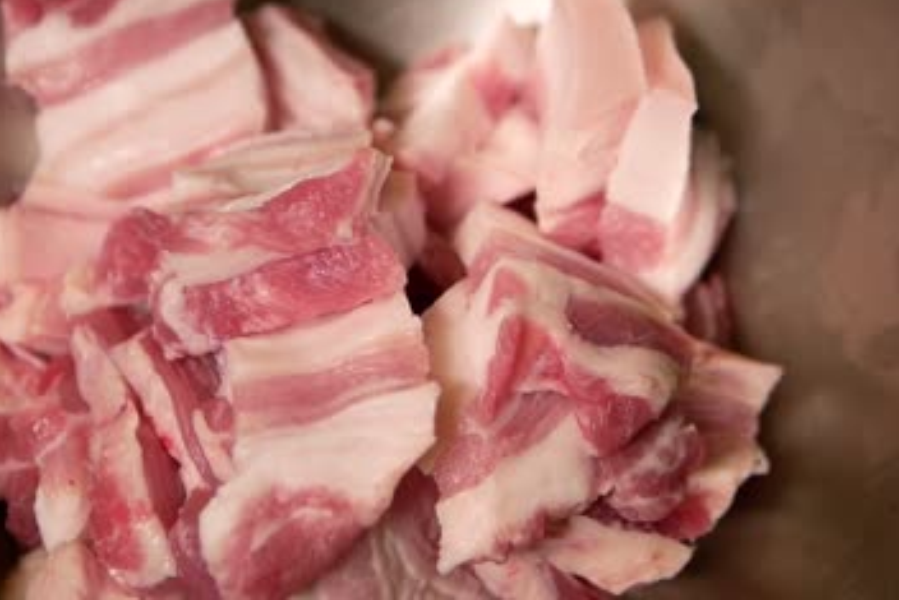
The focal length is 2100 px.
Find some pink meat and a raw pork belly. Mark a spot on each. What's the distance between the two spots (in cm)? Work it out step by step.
Pink meat: at (540, 389), depth ≈ 33.4 cm
Raw pork belly: at (134, 70), depth ≈ 37.5 cm
Offset across the image ≈ 8.8 cm
Depth offset = 37.5 - 33.4 = 4.1 cm
Total distance = √(offset across the image² + depth offset²) = √(8.8² + 4.1²) = 9.7 cm
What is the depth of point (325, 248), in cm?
33.5
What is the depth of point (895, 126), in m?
0.34
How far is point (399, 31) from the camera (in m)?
0.41
